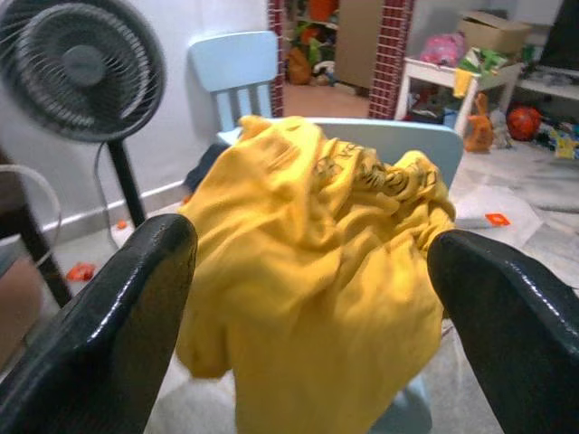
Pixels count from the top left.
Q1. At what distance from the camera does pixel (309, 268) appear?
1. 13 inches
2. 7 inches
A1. 1

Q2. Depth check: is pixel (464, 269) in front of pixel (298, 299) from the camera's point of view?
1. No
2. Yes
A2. 2

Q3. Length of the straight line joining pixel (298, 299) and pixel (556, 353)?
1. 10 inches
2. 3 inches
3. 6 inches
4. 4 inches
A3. 1

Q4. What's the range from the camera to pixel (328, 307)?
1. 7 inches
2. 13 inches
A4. 2

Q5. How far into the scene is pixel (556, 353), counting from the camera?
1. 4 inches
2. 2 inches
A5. 2

